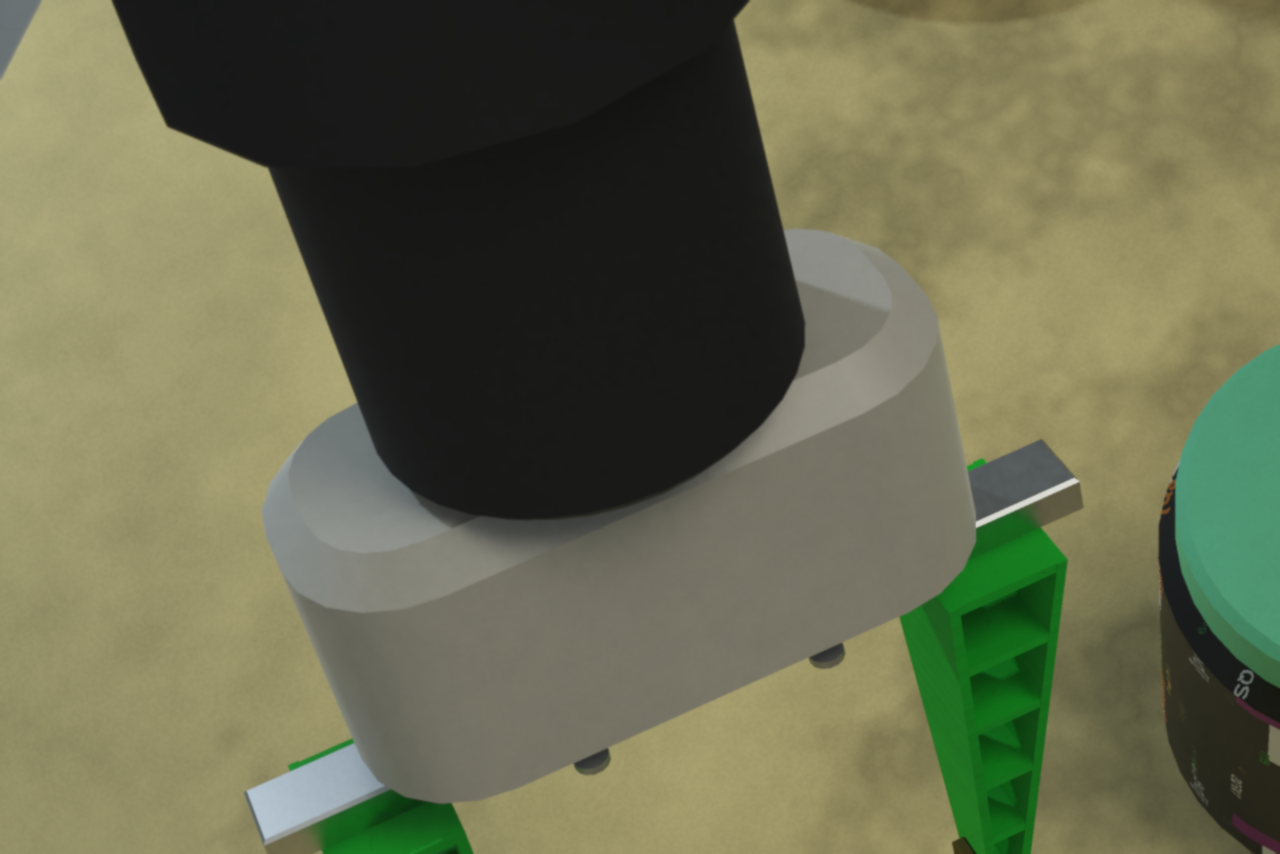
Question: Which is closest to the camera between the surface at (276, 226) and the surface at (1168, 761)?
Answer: the surface at (1168, 761)

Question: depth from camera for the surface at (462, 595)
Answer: roughly 31.4 centimeters

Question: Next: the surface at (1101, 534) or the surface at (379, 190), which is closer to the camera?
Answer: the surface at (379, 190)

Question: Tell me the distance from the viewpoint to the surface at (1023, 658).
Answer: roughly 38.0 centimeters

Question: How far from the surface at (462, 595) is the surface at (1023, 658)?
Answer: roughly 10.2 centimeters

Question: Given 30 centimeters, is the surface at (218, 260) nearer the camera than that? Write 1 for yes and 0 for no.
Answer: 0

